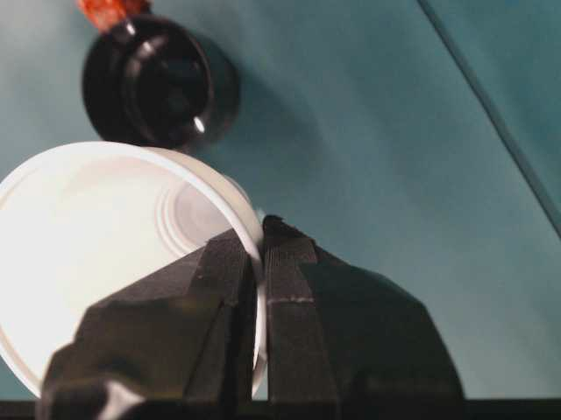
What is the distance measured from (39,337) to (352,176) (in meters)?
0.232

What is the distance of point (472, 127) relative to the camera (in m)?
0.323

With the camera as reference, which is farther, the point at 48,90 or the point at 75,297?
the point at 48,90

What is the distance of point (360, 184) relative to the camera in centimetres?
33.9

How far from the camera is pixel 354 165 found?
337 mm

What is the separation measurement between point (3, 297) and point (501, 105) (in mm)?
283

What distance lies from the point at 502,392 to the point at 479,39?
8.61 inches

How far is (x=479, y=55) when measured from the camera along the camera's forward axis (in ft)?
1.033

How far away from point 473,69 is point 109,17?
20.3cm

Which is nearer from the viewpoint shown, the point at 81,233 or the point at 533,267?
the point at 81,233

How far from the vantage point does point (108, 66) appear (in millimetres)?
288

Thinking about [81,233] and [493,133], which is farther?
[493,133]

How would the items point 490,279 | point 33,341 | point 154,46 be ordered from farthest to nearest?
point 490,279
point 154,46
point 33,341

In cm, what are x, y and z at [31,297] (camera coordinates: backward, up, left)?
(-14.1, -1.6, 6.7)

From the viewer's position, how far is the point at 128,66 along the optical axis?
301mm

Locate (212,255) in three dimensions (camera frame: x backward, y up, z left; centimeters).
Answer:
(-9.3, -0.3, 1.3)

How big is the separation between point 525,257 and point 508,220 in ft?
0.082

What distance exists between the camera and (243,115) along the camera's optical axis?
342 millimetres

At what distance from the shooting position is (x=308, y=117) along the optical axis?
1.102 ft

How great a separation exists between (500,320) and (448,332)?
3.3cm

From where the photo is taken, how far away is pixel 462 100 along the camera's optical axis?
0.321m

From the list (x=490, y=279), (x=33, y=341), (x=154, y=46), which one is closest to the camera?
(x=33, y=341)

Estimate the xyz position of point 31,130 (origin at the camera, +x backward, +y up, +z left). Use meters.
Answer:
(-0.366, 0.071, 0.175)
